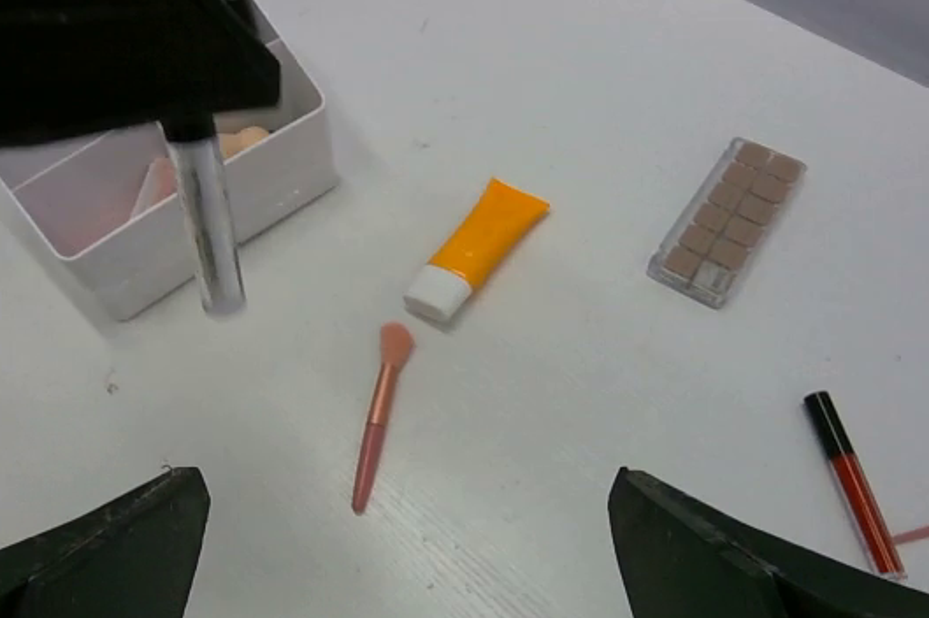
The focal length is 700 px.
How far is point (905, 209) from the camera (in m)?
0.442
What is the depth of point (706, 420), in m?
0.389
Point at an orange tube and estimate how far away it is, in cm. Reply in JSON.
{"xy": [480, 248], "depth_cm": 43.4}
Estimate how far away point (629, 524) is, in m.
0.136
